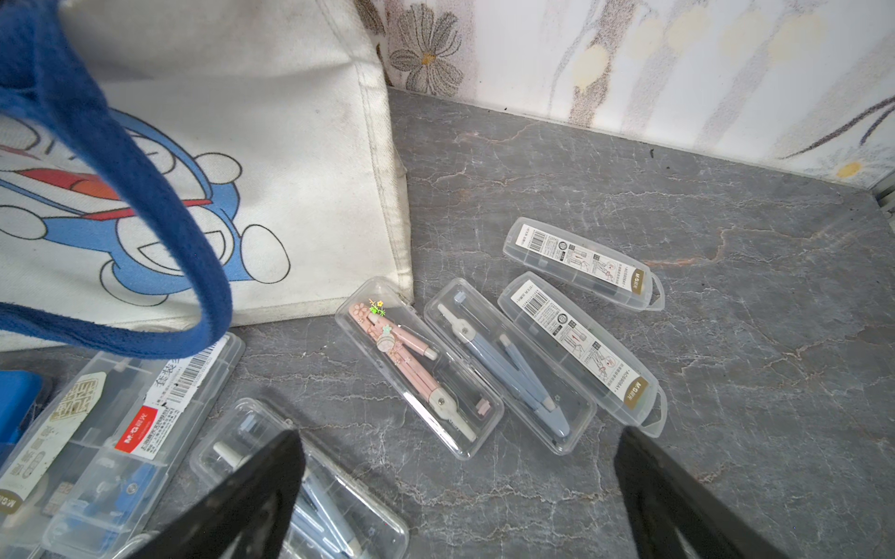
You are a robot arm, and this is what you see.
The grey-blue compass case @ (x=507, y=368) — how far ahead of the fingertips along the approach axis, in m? About 0.122 metres along the axis.
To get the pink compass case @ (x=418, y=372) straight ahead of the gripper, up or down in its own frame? To aim directly at the pink compass case @ (x=418, y=372), the end effector must shift, in its own frame, down.
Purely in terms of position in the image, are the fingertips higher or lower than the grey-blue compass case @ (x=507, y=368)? The fingertips are lower in the image.
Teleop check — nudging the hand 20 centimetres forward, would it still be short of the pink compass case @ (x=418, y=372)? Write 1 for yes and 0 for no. 0
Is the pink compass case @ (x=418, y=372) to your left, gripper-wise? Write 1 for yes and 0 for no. 1
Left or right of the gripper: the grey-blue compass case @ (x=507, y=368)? Going by the photo, right.
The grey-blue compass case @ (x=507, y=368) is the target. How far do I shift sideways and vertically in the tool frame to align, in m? You'd move 0.039 metres to the right and 0.080 metres down.
